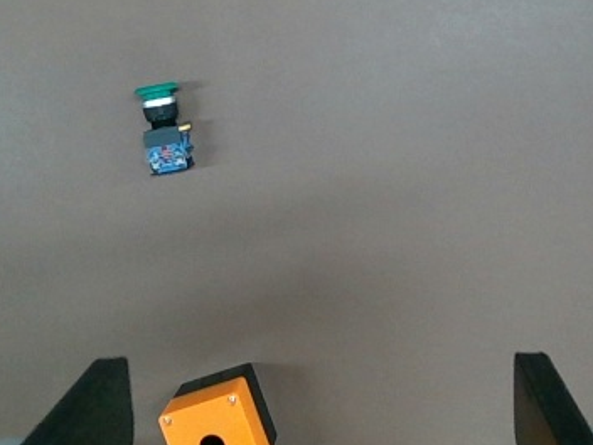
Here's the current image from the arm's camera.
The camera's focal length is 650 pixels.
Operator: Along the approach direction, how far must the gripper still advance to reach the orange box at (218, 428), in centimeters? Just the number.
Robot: 35.5
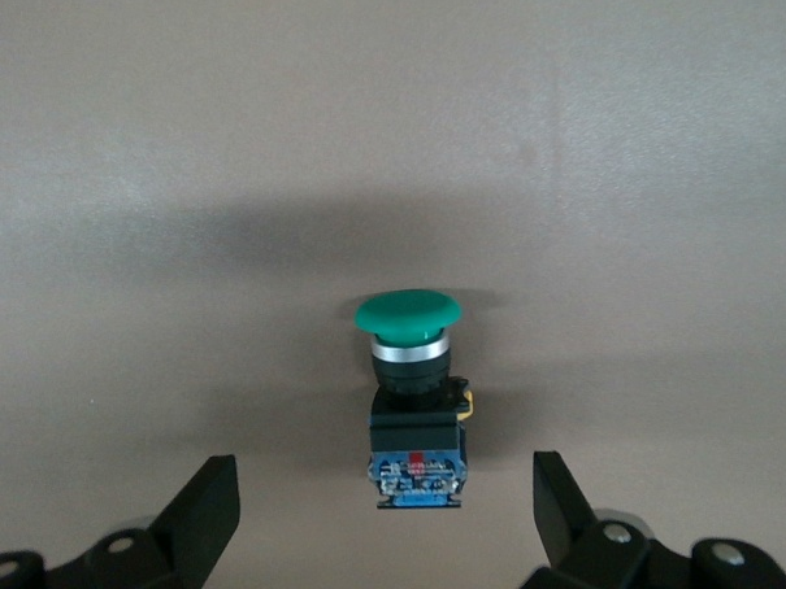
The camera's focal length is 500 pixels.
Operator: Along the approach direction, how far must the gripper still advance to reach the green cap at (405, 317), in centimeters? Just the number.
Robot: 1.2
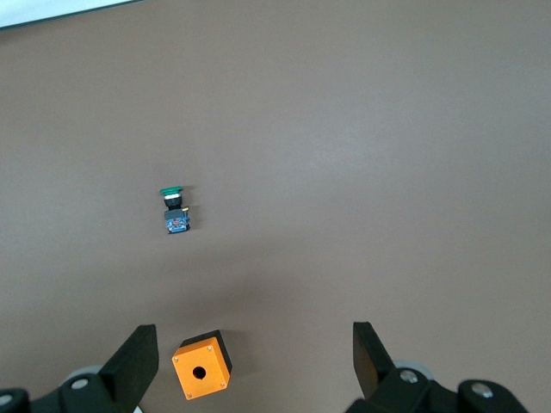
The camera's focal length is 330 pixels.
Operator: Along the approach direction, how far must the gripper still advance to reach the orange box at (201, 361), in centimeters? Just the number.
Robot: 35.4
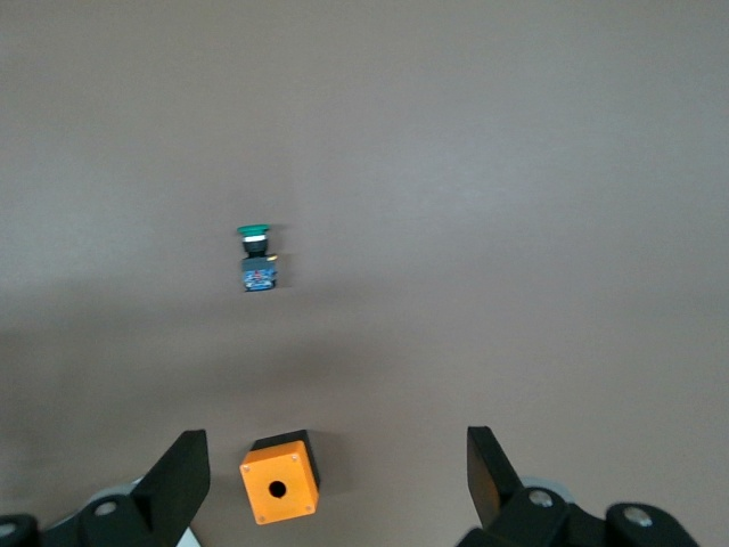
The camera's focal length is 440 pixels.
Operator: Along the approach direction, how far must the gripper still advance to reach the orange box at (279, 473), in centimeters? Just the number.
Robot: 32.4
